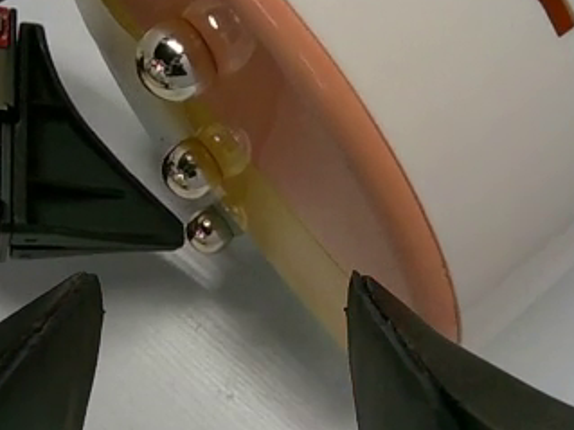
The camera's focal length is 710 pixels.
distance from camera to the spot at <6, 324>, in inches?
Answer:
It's roughly 4.4 in from the lens.
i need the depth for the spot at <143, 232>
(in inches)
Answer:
12.3 in.
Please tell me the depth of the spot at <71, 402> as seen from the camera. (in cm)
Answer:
Looks like 12.5 cm.
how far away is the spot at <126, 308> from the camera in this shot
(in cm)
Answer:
It's 38.4 cm away.
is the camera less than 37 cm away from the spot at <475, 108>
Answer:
Yep.
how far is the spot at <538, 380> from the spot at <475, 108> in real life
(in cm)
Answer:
Looks like 25.4 cm.
